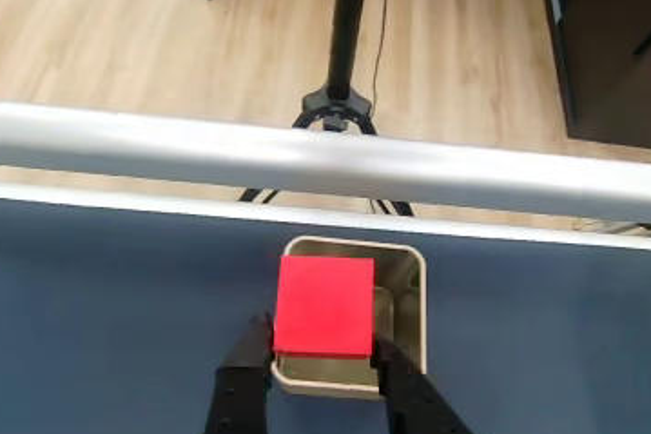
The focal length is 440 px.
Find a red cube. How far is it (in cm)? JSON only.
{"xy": [323, 305], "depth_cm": 15.0}
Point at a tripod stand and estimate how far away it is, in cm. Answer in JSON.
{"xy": [349, 13], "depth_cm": 43.7}
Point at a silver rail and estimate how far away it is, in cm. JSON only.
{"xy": [316, 153], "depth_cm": 24.3}
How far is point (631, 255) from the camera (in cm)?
33.3
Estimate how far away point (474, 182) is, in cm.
25.0
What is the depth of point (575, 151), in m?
1.219
